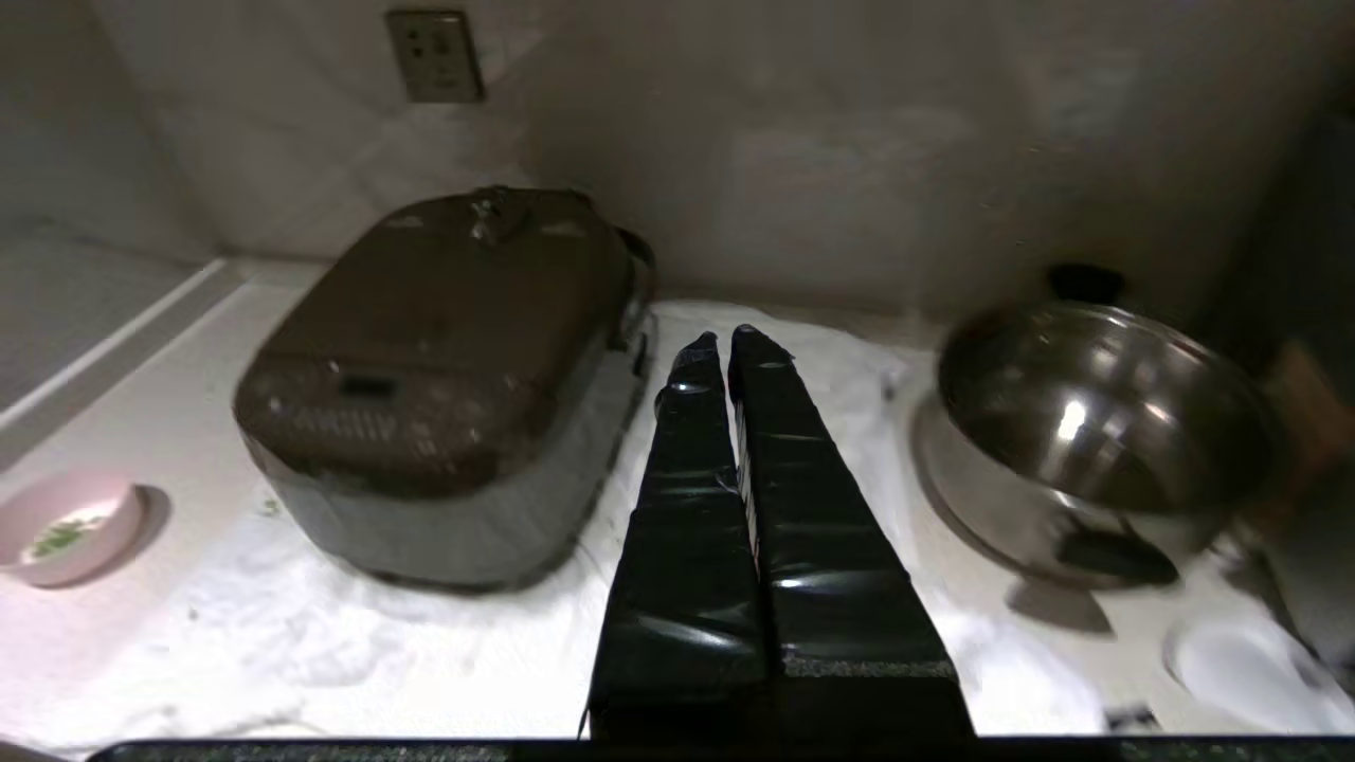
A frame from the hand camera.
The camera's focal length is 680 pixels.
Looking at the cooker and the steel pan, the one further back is the steel pan.
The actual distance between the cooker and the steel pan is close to 573 millimeters.
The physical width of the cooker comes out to 289 millimeters.
